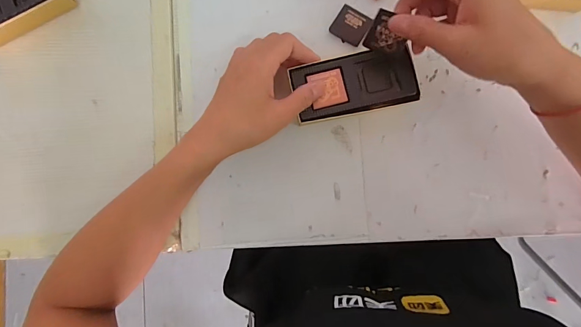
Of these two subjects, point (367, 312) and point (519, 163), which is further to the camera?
point (519, 163)

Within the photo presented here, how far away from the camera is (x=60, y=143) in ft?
1.170

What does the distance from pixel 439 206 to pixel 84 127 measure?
378 mm

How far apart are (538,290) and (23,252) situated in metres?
1.326

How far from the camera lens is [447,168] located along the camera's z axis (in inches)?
14.45

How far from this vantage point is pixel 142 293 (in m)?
1.121

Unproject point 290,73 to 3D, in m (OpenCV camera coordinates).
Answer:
(-0.001, -0.087, 0.329)

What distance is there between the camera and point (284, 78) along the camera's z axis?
0.330 metres

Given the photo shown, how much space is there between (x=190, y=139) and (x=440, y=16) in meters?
0.238

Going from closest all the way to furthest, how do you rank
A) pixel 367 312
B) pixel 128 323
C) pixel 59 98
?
pixel 367 312, pixel 59 98, pixel 128 323

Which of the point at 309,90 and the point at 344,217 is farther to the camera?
the point at 344,217

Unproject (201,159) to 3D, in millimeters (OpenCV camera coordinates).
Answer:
(-74, -3, 283)

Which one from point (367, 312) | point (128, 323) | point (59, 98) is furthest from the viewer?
point (128, 323)

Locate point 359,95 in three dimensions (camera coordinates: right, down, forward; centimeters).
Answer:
(6.4, -6.5, 33.0)

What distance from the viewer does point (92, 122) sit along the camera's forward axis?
14.01 inches

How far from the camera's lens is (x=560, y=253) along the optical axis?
1.155 meters

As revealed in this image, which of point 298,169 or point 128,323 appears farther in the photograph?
point 128,323

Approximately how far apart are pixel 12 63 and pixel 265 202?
31.2cm

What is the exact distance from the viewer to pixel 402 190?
0.364 m

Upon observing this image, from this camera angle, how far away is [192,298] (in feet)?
3.938

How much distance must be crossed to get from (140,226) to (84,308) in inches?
3.59

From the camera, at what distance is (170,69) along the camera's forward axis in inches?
14.07

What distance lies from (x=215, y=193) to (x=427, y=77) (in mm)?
246
